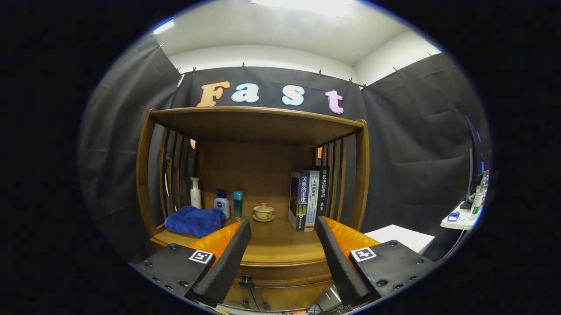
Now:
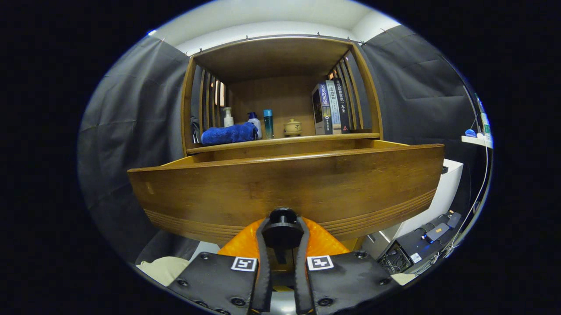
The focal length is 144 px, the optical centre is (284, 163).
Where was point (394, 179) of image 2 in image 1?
out of view
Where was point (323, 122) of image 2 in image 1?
[296, 218]
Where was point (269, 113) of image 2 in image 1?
[239, 196]
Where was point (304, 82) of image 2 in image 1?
[286, 156]
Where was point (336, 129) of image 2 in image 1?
[308, 227]
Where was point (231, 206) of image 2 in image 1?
out of view
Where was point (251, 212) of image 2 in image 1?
out of view
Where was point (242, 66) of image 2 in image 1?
[214, 132]
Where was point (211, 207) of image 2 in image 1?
out of view
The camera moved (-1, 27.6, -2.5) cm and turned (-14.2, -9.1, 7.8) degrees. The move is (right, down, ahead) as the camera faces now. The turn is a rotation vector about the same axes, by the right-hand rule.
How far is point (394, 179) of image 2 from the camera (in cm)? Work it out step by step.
In image 1: out of view, so can't triangulate
Depth by eye ~ 13.7 cm
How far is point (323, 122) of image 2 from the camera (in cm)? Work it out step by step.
In image 1: (296, 218)
Lens distortion: too large to triangulate
Depth by eye ~ 51.4 cm
